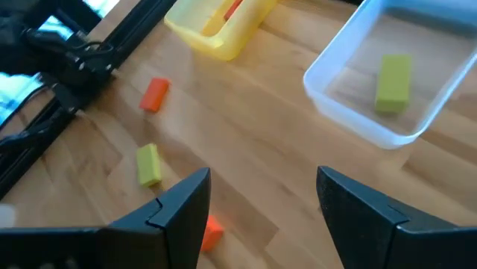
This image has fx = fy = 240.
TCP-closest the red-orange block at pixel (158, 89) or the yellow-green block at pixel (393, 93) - The yellow-green block.
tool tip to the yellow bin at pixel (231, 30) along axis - 302 millimetres.
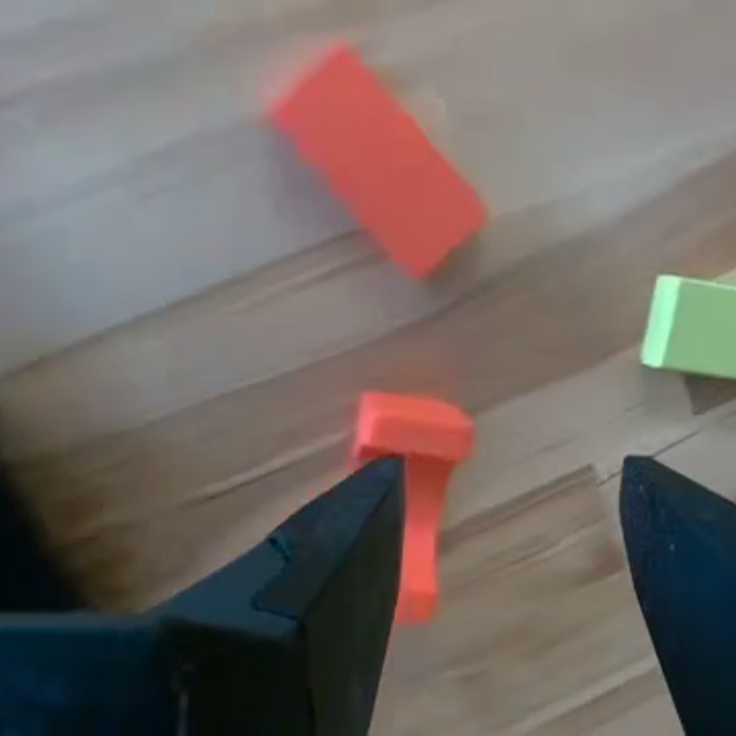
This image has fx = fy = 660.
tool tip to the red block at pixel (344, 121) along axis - 94 millimetres.
